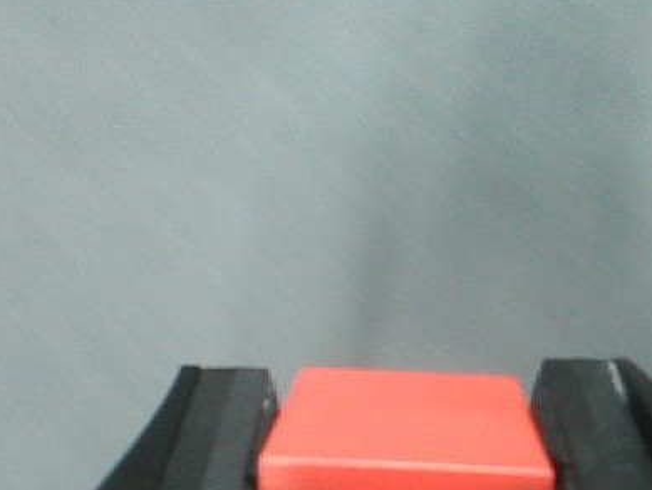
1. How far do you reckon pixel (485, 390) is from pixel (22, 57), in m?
Approx. 0.223 m
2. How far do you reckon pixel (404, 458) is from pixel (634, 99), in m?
Approx. 0.234 m
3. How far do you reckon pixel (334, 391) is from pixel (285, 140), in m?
Approx. 0.179 m
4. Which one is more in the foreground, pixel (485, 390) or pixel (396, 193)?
Pixel (485, 390)
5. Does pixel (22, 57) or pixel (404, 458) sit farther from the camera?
Pixel (22, 57)
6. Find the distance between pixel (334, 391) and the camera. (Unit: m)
Approx. 0.113 m
